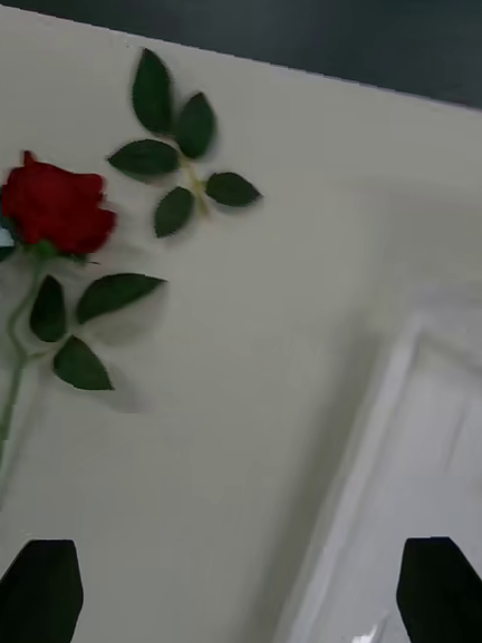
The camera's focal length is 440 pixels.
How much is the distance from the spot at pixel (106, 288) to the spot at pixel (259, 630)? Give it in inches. 11.4
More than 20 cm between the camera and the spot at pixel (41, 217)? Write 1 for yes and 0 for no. 1
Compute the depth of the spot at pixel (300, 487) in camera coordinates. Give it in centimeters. 33.5
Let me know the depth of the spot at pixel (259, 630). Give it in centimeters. 32.8
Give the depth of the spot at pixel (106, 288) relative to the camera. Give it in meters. 0.339
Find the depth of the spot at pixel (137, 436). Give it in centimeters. 34.1
